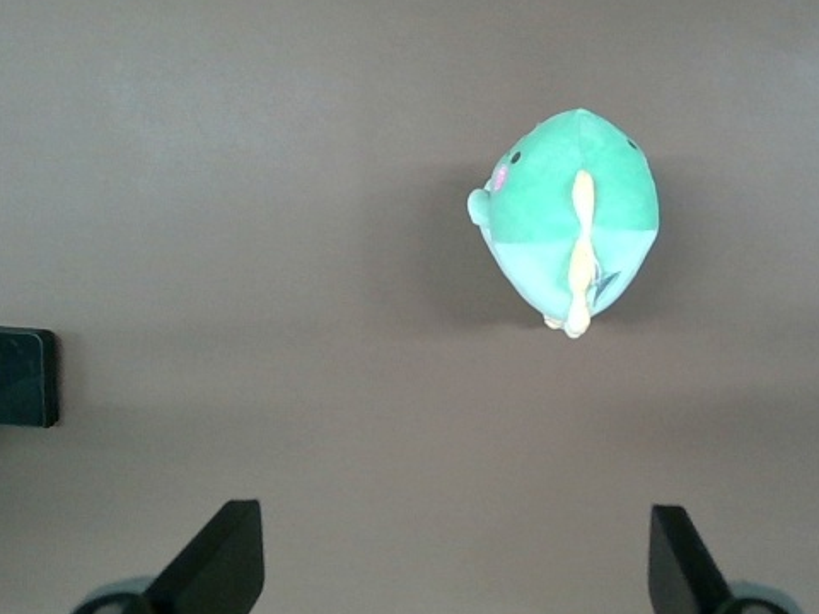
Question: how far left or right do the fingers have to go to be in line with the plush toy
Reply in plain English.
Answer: The side offset from the fingertips to the plush toy works out to 1.8 inches right.

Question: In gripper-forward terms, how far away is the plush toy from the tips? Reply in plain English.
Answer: The approach depth from the fingertips to the plush toy is about 8.3 inches.

